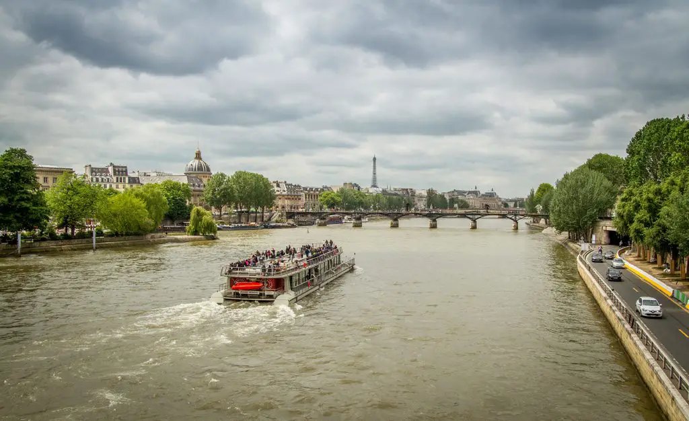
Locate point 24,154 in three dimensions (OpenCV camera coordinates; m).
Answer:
(-39.75, -6.98, 66.06)

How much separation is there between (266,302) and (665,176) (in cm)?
4669

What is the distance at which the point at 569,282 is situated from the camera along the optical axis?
45.8 m

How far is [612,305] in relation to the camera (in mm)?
28969

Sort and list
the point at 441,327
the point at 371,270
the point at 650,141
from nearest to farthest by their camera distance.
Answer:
the point at 441,327 → the point at 371,270 → the point at 650,141

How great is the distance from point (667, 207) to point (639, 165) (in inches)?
1362

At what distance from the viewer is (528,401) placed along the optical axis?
19.4m

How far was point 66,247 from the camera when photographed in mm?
68812

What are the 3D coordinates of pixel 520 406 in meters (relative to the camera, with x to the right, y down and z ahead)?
(6.26, 6.98, 18.92)

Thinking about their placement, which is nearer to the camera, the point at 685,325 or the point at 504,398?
the point at 504,398

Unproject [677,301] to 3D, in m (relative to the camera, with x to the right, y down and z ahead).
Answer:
(18.84, 5.15, 30.05)

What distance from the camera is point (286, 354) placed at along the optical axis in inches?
961

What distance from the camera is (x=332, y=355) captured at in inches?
958

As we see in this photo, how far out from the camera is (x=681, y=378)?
1662 cm

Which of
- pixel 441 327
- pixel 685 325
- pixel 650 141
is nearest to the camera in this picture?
pixel 685 325

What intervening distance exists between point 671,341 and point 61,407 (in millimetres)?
23449

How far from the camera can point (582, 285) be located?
1729 inches

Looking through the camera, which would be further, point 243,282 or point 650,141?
point 650,141

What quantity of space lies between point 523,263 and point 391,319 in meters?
33.7

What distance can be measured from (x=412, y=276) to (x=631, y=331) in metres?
25.7

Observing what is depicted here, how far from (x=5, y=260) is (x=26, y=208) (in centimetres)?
764

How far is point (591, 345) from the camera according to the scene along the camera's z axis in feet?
85.6

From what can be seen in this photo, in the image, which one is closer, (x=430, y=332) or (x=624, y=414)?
(x=624, y=414)
